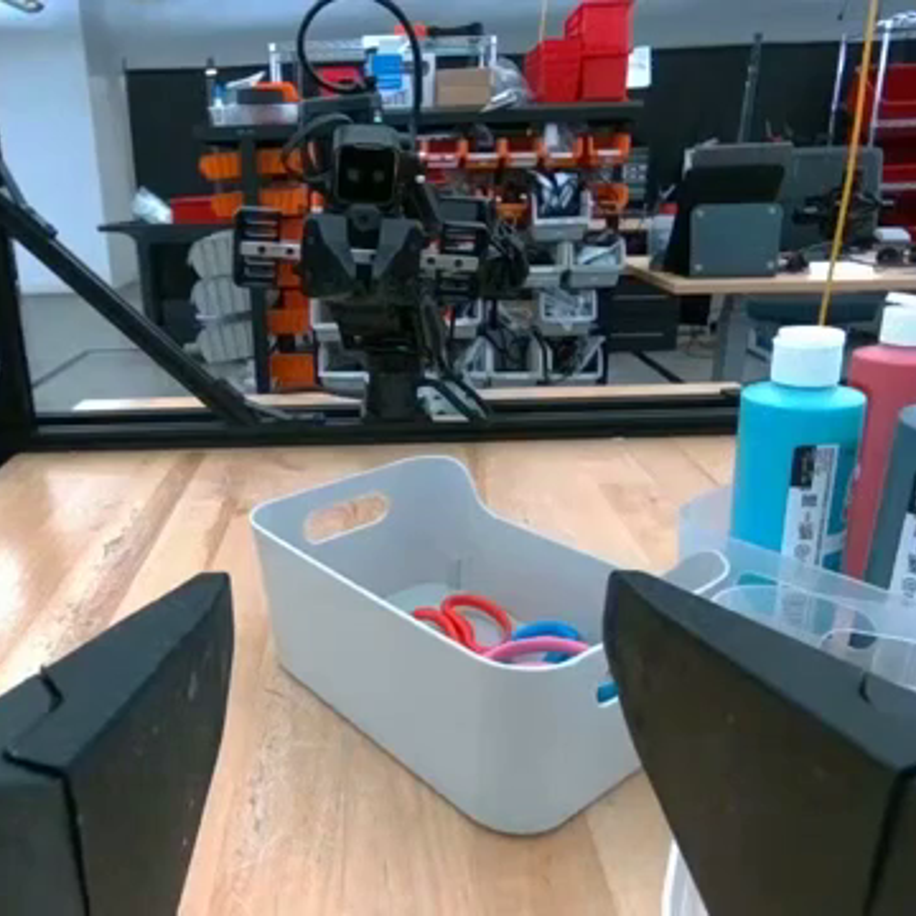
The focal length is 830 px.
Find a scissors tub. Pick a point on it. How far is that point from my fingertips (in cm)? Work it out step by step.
Where the fingertips would meet: at (419, 604), depth ≈ 10.9 cm
Scissors tub: at (380, 543), depth ≈ 46.9 cm
Forward = object depth − fingertip depth = 46.9 − 10.9 = 36.0 cm
Right of the fingertips ≈ 1.3 cm
Down from the fingertips ≈ 2.6 cm
Total distance = √(forward² + right² + down²) = √(36.0² + 1.3² + 2.6²) = 36.1 cm
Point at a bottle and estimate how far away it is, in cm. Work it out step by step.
Location: (800, 408)
Opposite edges: (780, 550), (814, 326)
Size in the image = √((814 − 780)² + (550 − 326)²) = 227 px
Physical size ≈ 9.8 cm
Distance from the camera = focal length × physical size ÷ size in the image = 830 × 9.8 ÷ 227 = 35.8 cm
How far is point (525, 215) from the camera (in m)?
2.199
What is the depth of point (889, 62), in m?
3.810
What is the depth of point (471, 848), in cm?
30.6
